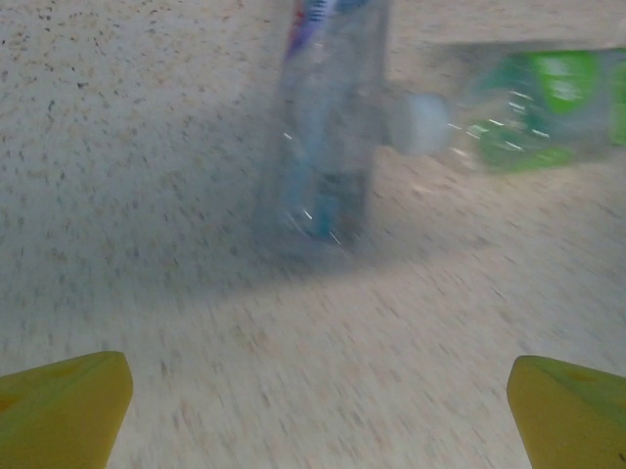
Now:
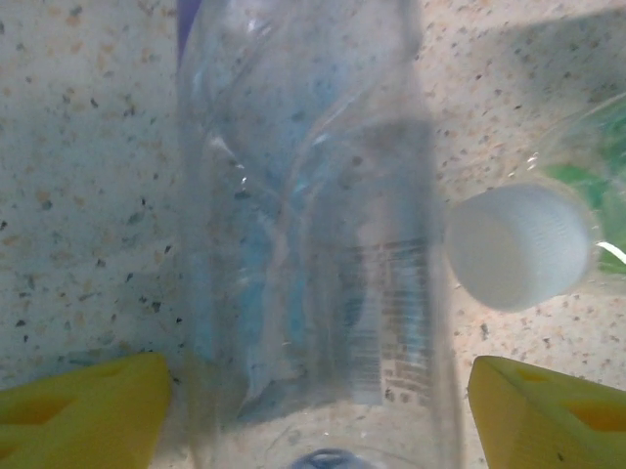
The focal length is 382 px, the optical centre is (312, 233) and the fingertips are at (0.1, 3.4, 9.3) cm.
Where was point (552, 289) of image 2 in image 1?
[424, 139]
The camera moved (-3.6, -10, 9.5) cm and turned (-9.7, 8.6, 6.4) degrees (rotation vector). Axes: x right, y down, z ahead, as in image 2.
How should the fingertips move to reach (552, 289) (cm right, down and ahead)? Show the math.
Match in image 1: (424, 139)
Lens distortion: small
With the camera's turn undone = (424, 139) rotated by (9.7, -8.6, -6.4) degrees = (354, 62)
Parallax in y = 62 - 289 = -227 px
Pixels from centre = 62 - 233 = -171 px
Depth = (focal length × move down - pixels from centre × move ahead) / parallax = (382 × (-10) - (-171) × 9.5) / (-227) = (-3820 - (-1624.5)) / (-227) = -2195.5 / (-227) = 9.7 cm
Right of the camera = (x - centre x) × depth / focal length = (552 - 312) × 9.7 / 382 = 6.1 cm
Down from the camera = (y - centre y) × depth / focal length = (289 - 233) × 9.7 / 382 = 1.4 cm
From the fingertips = (right, down, depth) - fingertips = (6.1, 1.4, 9.7) - (0.1, 3.4, 9.3) = (6.0, -2.0, 0.4) cm
Between the fingers? no
